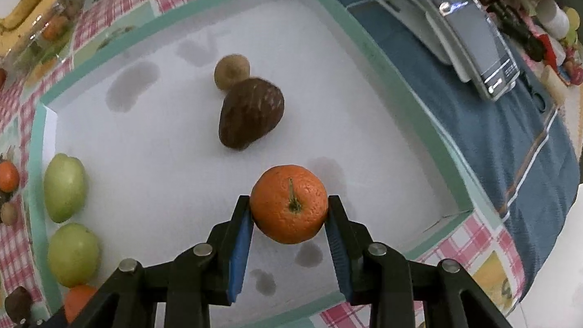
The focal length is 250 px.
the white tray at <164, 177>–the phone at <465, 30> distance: 26 cm
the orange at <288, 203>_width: 4 cm
